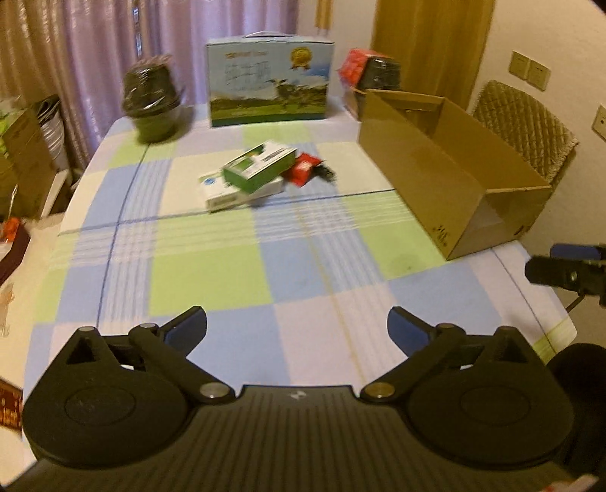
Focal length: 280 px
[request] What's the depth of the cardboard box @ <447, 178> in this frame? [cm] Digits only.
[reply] 34.0
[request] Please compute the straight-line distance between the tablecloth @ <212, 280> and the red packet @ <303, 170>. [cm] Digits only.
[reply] 24.0
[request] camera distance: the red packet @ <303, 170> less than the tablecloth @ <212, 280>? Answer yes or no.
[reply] no
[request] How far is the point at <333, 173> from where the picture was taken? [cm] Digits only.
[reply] 47.6
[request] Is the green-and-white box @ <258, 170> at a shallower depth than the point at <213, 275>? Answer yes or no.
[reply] no
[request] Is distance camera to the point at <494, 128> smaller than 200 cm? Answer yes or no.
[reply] yes
